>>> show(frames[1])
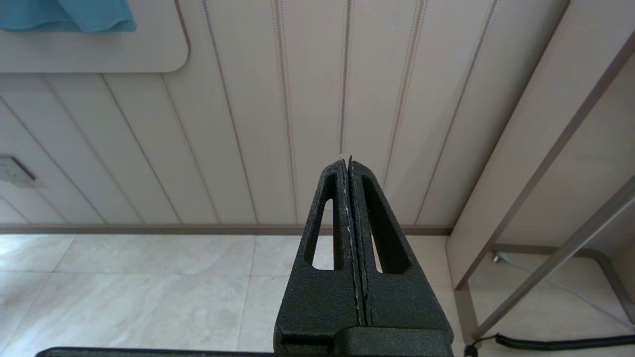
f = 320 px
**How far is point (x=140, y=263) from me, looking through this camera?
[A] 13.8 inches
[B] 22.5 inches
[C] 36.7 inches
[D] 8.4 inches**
[C]

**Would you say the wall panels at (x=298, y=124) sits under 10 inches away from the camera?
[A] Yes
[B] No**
[B]

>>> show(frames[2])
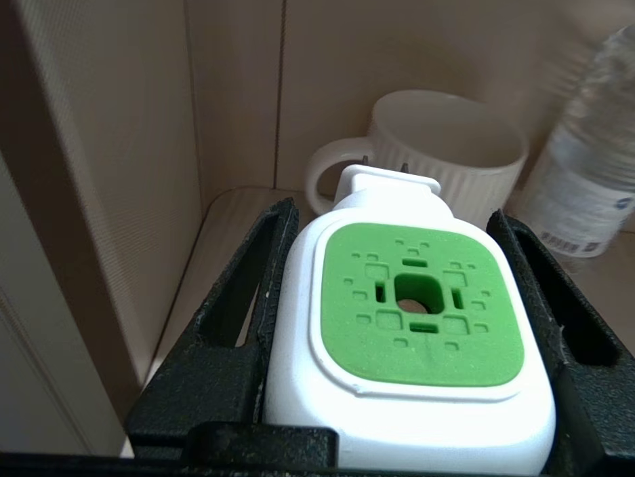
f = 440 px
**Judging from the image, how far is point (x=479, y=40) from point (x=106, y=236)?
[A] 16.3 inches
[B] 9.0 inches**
[B]

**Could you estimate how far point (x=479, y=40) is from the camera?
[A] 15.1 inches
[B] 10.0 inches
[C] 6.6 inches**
[B]

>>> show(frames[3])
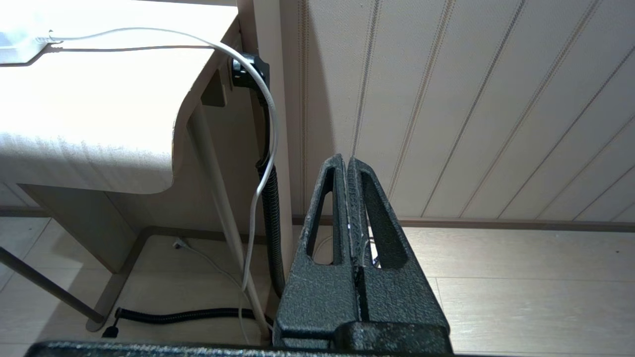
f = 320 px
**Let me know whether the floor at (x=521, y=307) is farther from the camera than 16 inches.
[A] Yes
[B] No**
[A]

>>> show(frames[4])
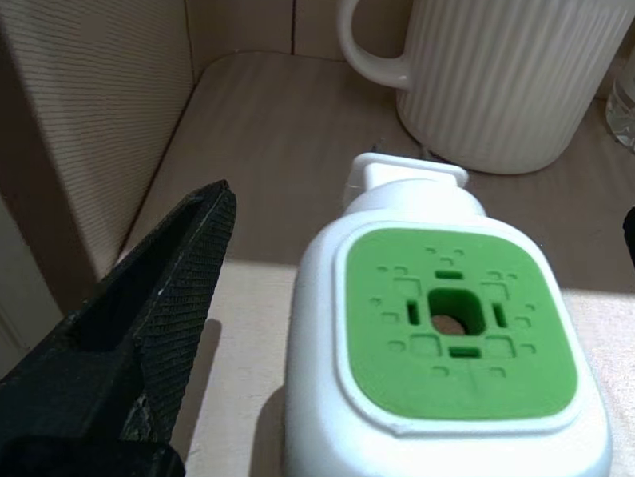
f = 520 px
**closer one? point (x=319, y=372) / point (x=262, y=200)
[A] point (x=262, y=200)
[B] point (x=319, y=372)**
[B]

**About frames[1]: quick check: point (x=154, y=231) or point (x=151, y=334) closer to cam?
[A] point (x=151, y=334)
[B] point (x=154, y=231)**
[A]

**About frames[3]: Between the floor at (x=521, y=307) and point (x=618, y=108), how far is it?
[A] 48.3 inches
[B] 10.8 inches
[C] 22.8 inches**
[C]

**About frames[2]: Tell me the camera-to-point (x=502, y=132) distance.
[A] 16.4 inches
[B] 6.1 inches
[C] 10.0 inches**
[C]

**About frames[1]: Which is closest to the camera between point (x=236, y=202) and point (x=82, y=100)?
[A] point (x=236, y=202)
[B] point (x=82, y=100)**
[B]

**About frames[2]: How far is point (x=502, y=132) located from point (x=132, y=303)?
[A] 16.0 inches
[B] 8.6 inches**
[B]

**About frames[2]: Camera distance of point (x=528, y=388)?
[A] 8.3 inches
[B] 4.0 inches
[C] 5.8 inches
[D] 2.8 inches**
[D]

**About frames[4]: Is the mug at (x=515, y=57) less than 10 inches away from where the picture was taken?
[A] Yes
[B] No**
[A]

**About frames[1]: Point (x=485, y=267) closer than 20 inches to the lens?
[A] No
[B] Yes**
[A]

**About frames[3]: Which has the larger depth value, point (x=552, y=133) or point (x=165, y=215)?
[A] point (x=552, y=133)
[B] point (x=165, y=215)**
[B]

